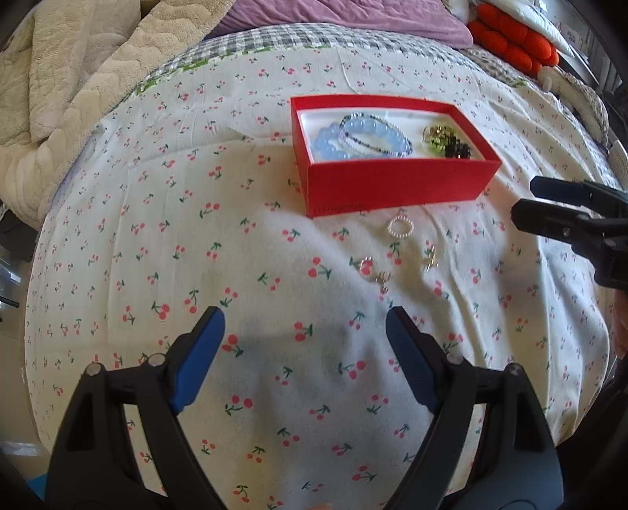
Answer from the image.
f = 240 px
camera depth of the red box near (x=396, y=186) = 0.17 m.
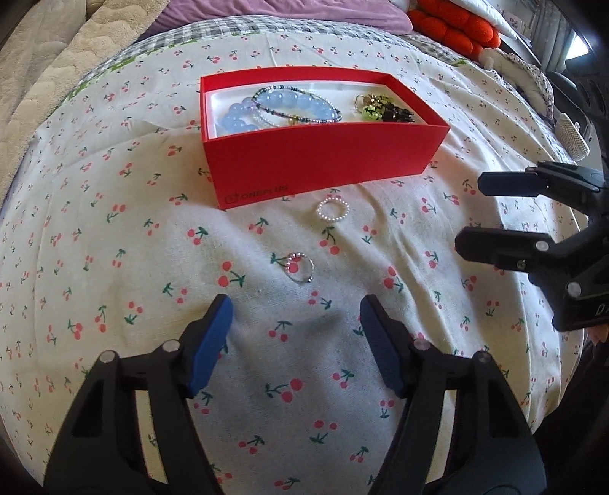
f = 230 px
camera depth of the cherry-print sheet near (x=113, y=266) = 0.12 m.
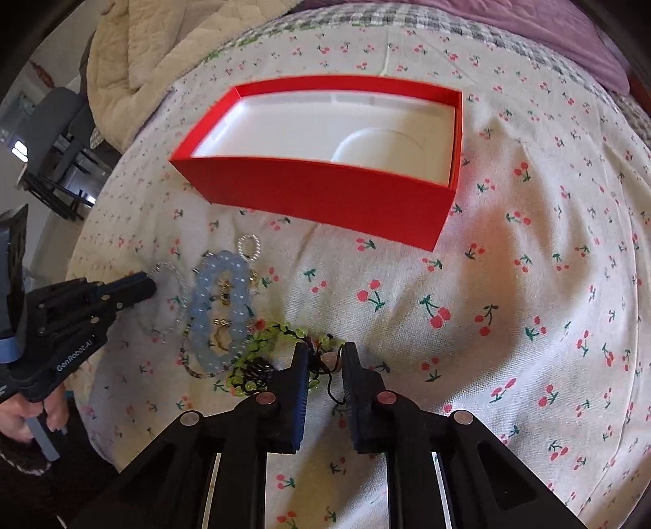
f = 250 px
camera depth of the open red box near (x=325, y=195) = 0.12 m.
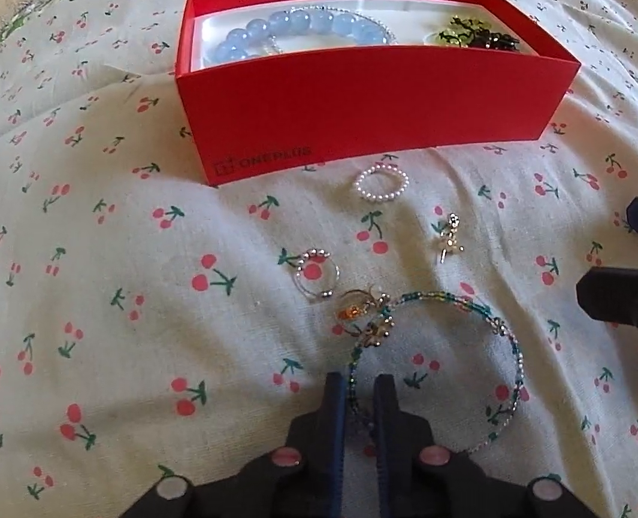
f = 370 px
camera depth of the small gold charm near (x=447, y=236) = 0.14 m.
